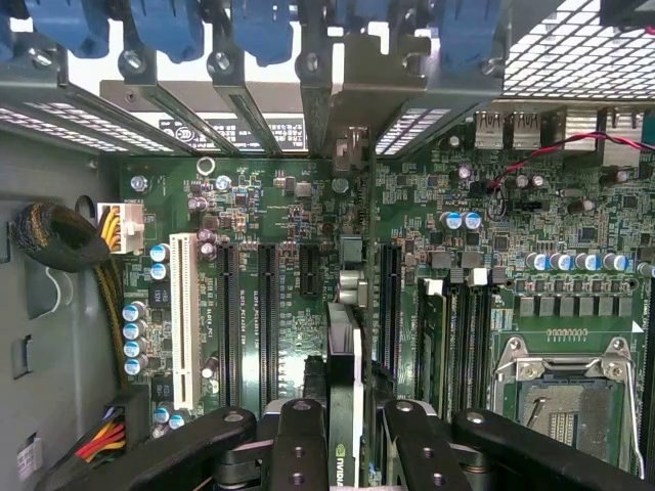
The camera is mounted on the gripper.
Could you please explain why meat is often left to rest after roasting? Resting lets the juices settle back through the meat, so less is lost when it is carved.
What's the camera-distance offset of the point at [587, 115] beyond the gpu at pixel [344, 368]? In cm, please. Digits only. 4.1
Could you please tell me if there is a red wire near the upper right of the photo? Yes, a red wire runs alongside a dark one near the upper right.
Depth estimate for the processor socket at pixel [563, 389], please. In cm, please. Digits only. 21.3
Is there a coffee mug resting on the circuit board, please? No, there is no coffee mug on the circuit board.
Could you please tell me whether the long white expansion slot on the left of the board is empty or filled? Empty
Camera distance of the green motherboard at pixel [275, 215]? In cm, please. Digits only. 20.4
what is distance of the point at [215, 358] to the camera
In cm, please. Digits only. 20.7
